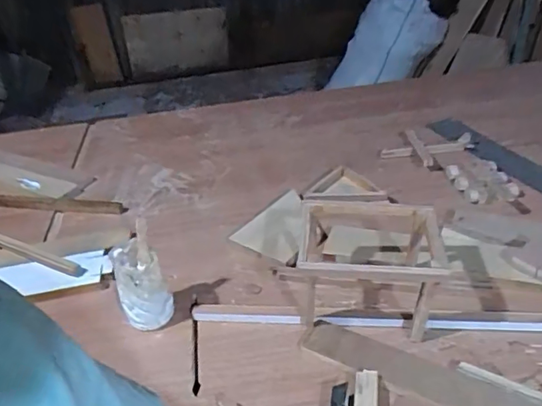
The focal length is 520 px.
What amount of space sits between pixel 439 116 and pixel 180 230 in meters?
0.652

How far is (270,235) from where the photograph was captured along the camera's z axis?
806mm

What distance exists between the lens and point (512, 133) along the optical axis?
118.2 centimetres

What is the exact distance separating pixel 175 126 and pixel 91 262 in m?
0.517

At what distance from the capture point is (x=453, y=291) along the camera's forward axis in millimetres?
693

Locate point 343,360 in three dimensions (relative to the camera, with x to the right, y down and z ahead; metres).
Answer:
(0.087, 0.189, 0.614)

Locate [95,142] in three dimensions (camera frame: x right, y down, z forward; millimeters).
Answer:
(-405, -139, 1199)

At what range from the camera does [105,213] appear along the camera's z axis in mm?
930

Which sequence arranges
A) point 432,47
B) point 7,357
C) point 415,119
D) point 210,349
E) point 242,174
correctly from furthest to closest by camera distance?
point 432,47
point 415,119
point 242,174
point 210,349
point 7,357

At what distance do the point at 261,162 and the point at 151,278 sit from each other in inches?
17.70

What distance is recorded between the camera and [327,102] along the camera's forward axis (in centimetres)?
124.1

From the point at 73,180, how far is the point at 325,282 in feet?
1.844

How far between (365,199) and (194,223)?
0.964ft

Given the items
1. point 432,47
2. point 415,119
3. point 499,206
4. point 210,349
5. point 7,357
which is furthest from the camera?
point 432,47

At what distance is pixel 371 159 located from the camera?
101.4 centimetres

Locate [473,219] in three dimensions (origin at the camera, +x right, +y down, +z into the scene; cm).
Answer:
(31.6, 2.6, 81.1)

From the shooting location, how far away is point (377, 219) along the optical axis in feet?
2.605

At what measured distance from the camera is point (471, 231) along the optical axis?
2.574 ft

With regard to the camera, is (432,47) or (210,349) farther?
(432,47)

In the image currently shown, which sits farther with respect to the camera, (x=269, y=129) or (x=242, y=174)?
(x=269, y=129)

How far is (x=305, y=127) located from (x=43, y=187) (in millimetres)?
541

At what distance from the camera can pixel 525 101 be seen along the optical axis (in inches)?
47.47

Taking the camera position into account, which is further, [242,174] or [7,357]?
[242,174]
